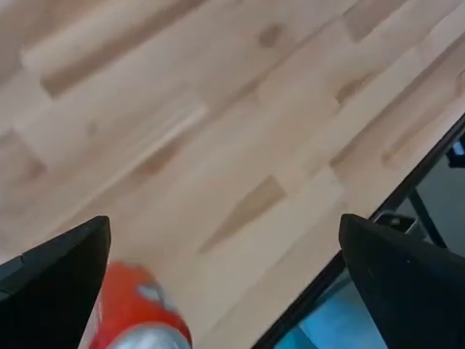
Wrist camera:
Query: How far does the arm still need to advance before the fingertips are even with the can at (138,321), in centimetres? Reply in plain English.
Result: The approach-axis offset between the TCP and the can at (138,321) is 5.0 cm.
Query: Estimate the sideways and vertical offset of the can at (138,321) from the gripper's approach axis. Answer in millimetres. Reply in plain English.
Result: The sideways and vertical offset from the gripper's axis to the can at (138,321) is 46 mm to the left and 90 mm down.
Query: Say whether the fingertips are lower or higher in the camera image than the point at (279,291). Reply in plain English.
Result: In the camera image, the fingertips appear higher than the point at (279,291).
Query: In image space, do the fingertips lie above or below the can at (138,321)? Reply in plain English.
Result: The fingertips appear above the can at (138,321) in the image.
